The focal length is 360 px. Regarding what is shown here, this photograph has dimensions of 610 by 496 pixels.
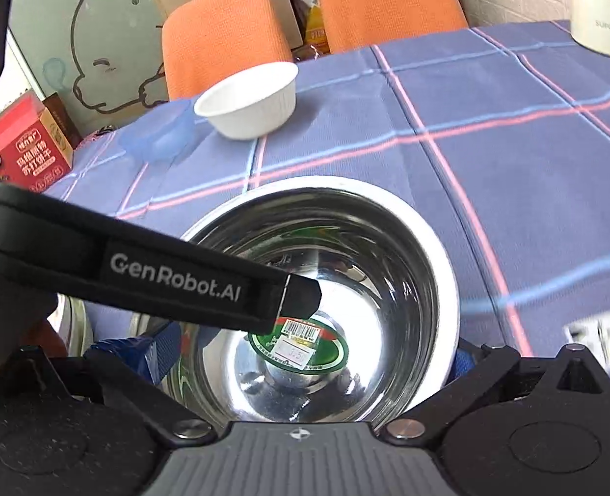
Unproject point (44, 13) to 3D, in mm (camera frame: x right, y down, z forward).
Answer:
(-1190, -1051, 1078)

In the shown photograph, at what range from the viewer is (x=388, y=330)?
140 millimetres

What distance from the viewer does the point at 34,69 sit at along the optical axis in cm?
127.8

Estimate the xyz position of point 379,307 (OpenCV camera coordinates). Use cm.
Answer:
(3.1, 2.5, 14.9)

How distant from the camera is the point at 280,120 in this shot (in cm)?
33.8

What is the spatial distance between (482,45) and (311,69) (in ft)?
0.773

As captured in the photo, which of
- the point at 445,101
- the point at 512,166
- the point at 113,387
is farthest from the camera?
the point at 445,101

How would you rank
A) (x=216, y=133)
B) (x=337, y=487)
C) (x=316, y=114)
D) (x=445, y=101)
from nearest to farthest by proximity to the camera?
(x=337, y=487)
(x=445, y=101)
(x=316, y=114)
(x=216, y=133)

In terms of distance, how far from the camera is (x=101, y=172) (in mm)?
443

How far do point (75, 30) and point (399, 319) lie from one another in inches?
70.09

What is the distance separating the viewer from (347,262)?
16.1cm

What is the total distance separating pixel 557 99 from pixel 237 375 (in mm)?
342

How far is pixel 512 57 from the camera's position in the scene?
33.7cm

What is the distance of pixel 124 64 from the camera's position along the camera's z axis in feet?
4.346

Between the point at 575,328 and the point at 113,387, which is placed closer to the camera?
the point at 113,387

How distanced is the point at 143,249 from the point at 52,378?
3.9 centimetres

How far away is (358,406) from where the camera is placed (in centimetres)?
13.0

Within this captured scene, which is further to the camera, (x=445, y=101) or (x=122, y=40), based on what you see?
(x=122, y=40)

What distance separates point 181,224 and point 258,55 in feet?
2.244

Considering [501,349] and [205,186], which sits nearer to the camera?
[501,349]

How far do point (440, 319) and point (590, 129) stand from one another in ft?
0.826

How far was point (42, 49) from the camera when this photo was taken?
1.209 metres

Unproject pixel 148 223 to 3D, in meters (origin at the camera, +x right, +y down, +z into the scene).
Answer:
(-0.142, -0.021, 0.309)
